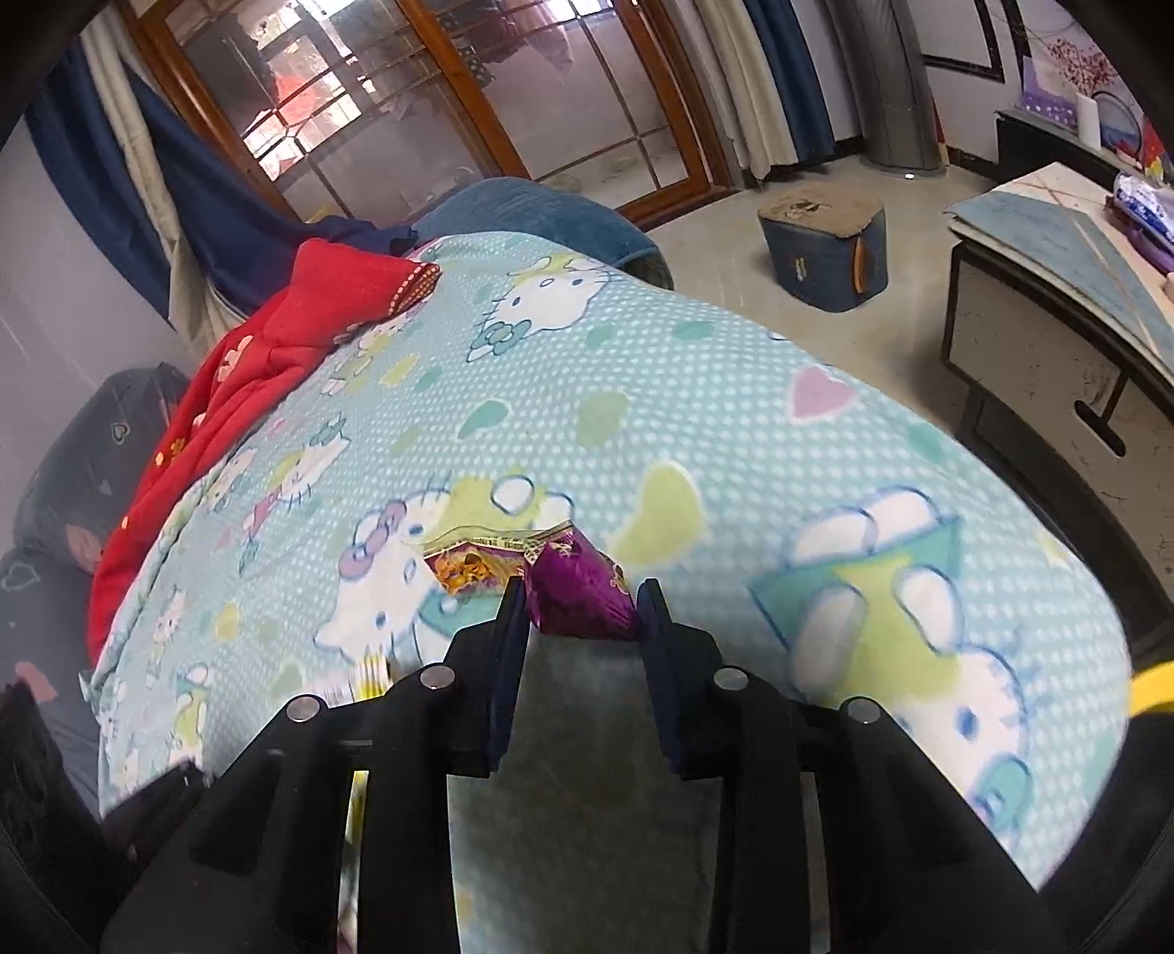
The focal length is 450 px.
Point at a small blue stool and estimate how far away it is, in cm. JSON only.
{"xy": [825, 233], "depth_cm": 77.8}
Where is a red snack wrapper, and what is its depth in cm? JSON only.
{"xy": [577, 594], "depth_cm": 11.3}
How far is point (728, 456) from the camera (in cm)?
14.2
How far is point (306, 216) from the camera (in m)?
1.207
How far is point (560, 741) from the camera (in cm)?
11.3
